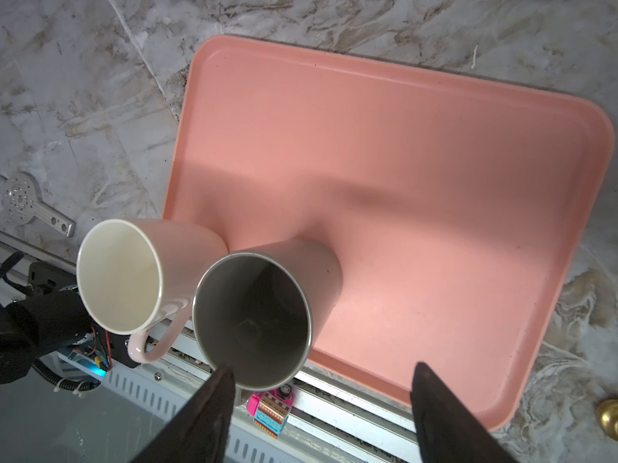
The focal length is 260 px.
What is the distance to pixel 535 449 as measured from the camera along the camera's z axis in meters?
0.21

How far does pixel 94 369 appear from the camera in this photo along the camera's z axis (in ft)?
1.20

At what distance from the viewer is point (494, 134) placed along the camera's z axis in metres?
0.21

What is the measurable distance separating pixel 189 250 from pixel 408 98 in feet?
0.75

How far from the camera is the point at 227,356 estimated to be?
177mm

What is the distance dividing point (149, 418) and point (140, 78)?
1.281ft

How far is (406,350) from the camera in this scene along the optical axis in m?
0.24

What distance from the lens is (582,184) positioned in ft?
0.63

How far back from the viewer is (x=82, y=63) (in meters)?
0.34

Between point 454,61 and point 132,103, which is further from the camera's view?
point 132,103

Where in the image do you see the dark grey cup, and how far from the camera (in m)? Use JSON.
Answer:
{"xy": [252, 316], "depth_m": 0.220}

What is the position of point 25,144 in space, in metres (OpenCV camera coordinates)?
(-0.392, -0.113, 0.383)

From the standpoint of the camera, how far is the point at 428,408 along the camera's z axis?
79mm

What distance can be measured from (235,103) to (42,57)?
301mm

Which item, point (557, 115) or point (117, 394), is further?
point (117, 394)

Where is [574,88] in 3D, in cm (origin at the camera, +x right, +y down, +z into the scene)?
(21.2, -10.7, 19.5)

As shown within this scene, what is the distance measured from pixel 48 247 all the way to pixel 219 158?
29.1 cm

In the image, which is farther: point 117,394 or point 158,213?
point 117,394
